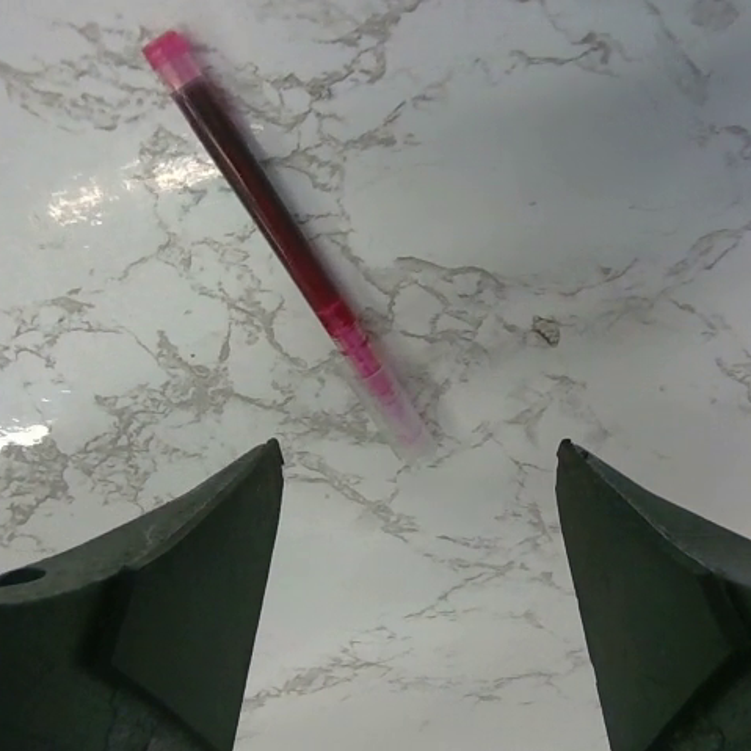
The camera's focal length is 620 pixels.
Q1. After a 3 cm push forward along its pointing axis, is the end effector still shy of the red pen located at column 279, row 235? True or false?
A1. true

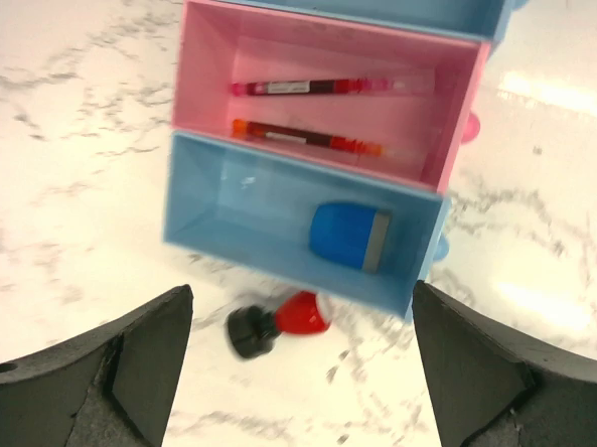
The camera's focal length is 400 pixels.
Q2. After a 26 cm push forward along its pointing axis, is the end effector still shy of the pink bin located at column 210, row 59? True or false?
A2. false

